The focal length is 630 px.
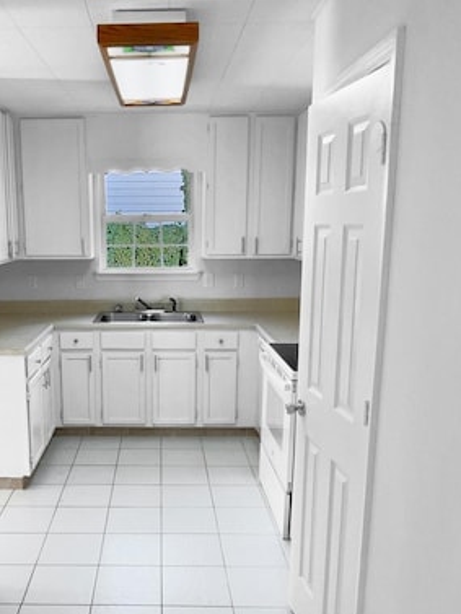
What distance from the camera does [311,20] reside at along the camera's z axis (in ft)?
9.18

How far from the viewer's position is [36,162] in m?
4.83

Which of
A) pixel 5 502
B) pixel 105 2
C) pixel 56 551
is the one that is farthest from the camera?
pixel 5 502

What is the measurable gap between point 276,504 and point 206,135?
9.56 feet

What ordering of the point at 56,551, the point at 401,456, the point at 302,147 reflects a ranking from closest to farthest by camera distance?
the point at 401,456
the point at 56,551
the point at 302,147

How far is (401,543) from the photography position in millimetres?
1665

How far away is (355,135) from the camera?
213cm

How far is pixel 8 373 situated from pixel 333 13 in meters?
2.64

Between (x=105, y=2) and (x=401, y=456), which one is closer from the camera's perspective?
(x=401, y=456)

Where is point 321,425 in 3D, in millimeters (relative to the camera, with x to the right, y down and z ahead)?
(322, 445, 2346)

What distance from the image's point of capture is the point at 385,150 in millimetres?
1863

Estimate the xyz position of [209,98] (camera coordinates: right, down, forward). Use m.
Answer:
(-0.17, -1.34, 4.39)

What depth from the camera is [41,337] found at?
4.33 meters

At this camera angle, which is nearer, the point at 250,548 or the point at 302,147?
the point at 250,548

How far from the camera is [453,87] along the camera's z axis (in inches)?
58.8

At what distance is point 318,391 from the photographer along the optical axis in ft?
7.88

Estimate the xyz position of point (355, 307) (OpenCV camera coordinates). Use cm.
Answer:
(38, 1, 207)

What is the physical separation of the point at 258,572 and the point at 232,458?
5.10ft

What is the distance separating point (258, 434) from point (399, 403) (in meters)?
3.31

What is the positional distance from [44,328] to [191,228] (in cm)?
153

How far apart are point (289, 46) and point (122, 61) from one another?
33.3 inches

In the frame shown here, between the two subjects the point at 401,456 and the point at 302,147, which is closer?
the point at 401,456

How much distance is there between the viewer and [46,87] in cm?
388
